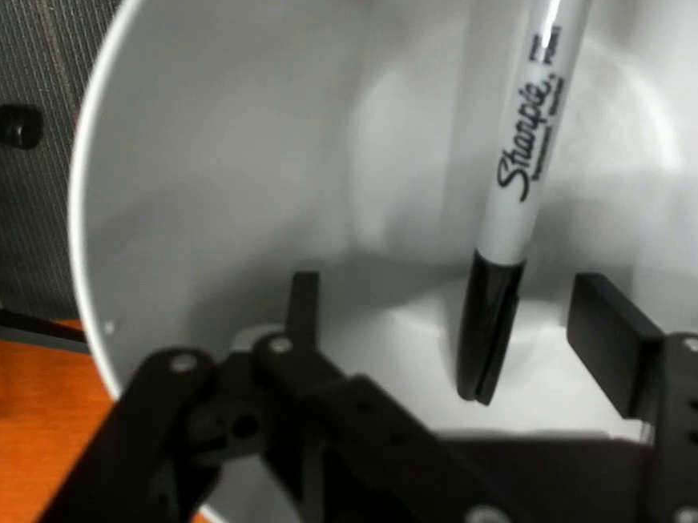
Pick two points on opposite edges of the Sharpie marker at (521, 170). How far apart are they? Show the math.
Physical size ~ 1.1 cm
Edges: (496, 164), (542, 176)
Size in the image = sqrt((542 - 496)**2 + (176 - 164)**2) = 48 px
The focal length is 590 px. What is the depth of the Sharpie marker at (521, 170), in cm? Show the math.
Depth = focal length * physical size / size in the image = 590 * 1.1 / 48 = 13.5 cm
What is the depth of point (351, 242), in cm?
17.8
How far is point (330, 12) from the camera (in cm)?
13.2
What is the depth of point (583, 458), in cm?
9.1
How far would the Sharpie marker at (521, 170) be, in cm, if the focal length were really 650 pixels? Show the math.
Depth = focal length * physical size / size in the image = 650 * 1.1 / 48 = 14.9 cm
